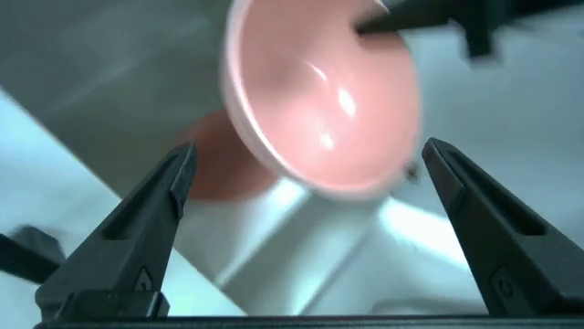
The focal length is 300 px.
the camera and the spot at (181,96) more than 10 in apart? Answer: yes
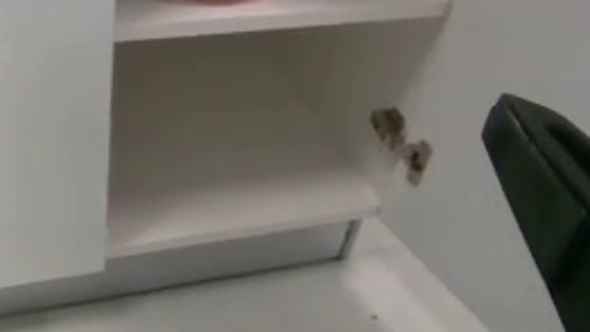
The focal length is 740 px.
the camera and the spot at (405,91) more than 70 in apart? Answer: no
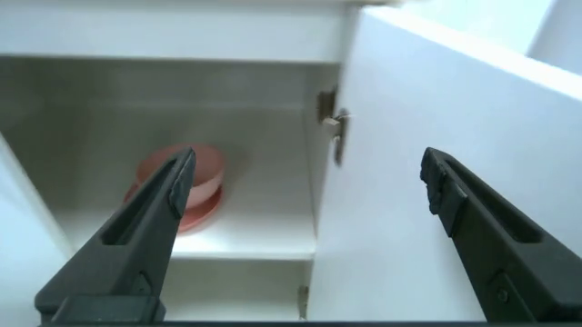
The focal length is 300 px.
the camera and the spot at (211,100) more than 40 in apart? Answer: no
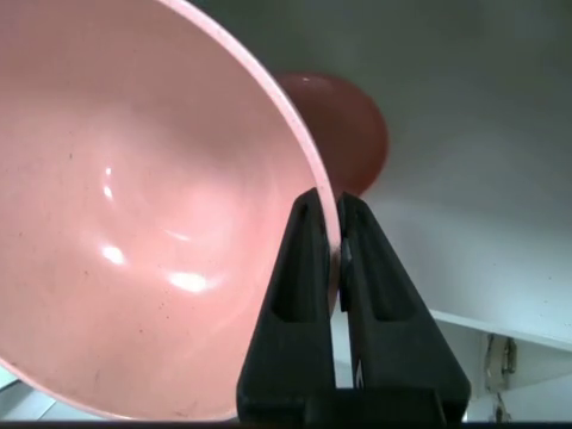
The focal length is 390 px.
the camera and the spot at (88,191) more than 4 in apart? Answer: yes
